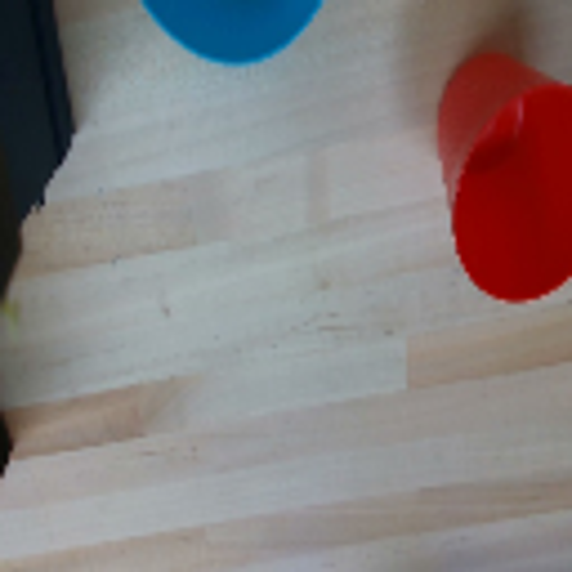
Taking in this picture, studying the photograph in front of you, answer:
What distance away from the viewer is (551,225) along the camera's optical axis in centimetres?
28.9

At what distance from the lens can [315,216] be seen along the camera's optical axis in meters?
0.353

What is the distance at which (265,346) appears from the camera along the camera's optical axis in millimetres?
388

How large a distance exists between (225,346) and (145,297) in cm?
6.1

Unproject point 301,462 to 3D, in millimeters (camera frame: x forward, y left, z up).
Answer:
(426, -11, -103)

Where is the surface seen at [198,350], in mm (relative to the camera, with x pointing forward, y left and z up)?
(389, 62, -35)

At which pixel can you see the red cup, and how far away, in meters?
(516, 180), 0.315 meters

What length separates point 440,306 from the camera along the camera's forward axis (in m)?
0.377

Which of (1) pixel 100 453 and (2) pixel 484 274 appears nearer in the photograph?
(2) pixel 484 274

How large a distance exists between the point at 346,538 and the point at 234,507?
0.310 feet

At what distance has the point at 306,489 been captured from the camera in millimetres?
436

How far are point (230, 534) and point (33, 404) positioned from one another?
170 millimetres

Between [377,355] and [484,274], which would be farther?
[377,355]

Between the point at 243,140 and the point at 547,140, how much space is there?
17.2 cm

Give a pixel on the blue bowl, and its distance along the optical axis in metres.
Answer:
(230, 24), 0.304 metres

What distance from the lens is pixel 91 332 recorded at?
383 millimetres

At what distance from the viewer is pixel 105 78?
322 millimetres

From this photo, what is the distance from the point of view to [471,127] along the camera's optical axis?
260 mm
